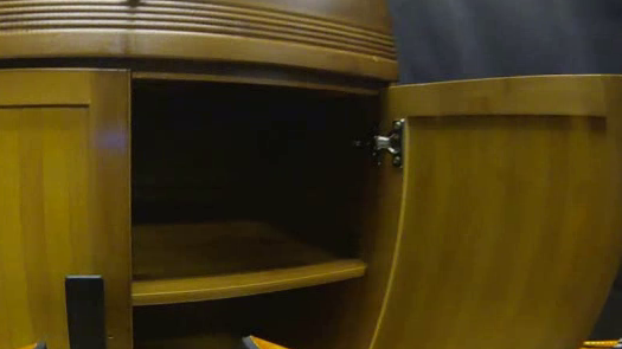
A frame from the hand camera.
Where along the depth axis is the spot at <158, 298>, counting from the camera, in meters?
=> ~0.281 metres.
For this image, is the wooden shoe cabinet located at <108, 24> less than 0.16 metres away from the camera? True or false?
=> False.
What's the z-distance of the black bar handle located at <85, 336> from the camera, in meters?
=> ~0.231 metres.
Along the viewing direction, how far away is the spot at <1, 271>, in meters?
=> ~0.209 metres.
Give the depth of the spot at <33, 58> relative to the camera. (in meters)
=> ~0.207 metres.
